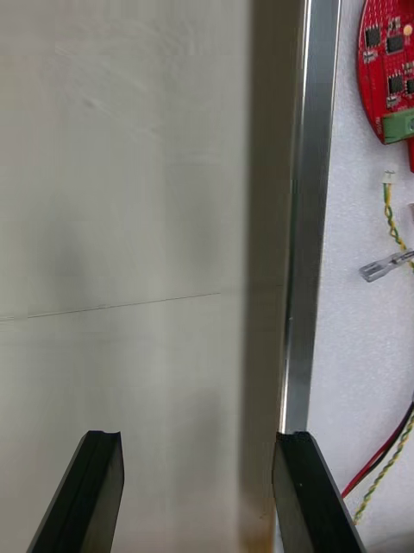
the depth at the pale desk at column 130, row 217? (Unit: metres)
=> 0.137
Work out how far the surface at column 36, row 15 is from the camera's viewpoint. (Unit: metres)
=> 0.114
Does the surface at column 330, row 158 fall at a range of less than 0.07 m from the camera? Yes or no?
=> No.
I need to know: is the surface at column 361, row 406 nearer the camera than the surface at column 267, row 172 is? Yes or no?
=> No.
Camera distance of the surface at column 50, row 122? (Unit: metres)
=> 0.123
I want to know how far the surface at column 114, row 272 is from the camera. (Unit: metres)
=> 0.142
